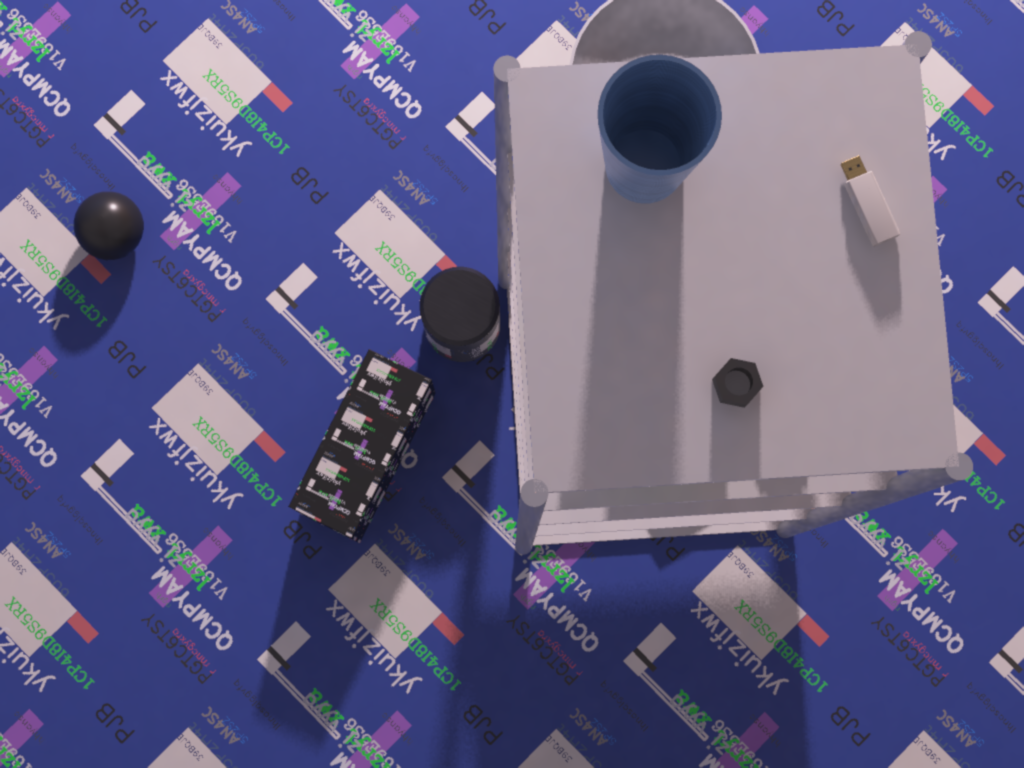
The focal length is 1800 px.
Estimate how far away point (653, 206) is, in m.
1.088
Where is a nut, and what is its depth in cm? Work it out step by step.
Pixel: (748, 371)
Edges: (720, 402), (754, 363)
Apparent span = sqrt((754 - 720)^2 + (402 - 363)^2) = 52 px
Physical span: about 3.1 cm
Depth = focal length * physical span / apparent span = 1800 * 3.1 / 52 = 107.3 cm
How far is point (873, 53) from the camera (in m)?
1.102
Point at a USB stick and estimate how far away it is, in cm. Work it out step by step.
Pixel: (869, 202)
Edges: (849, 159), (886, 240)
Apparent span = sqrt((886 - 849)^2 + (240 - 159)^2) = 89 px
Physical span: about 5.4 cm
Depth = focal length * physical span / apparent span = 1800 * 5.4 / 89 = 109.2 cm
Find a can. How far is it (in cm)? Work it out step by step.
Pixel: (460, 313)
Edges: (420, 314), (499, 314)
Apparent span = 499 - 420 = 79 px
Physical span: about 7.2 cm
Depth = focal length * physical span / apparent span = 1800 * 7.2 / 79 = 164.1 cm
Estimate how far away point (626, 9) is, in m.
1.777
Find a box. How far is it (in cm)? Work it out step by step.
Pixel: (363, 446)
Edges: (324, 525), (403, 366)
Apparent span = sqrt((403 - 324)^2 + (525 - 366)^2) = 178 px
Physical span: about 16.3 cm
Depth = focal length * physical span / apparent span = 1800 * 16.3 / 178 = 164.8 cm
